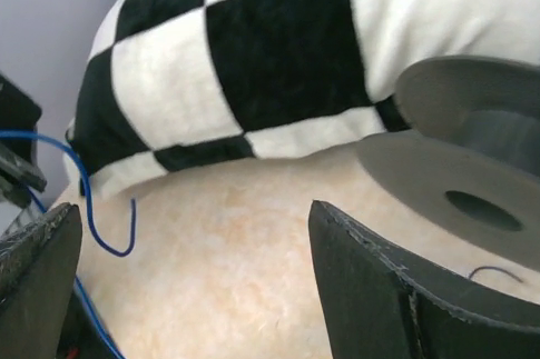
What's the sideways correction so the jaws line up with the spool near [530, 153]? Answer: 223 mm right
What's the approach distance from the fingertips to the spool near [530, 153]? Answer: approx. 123 mm
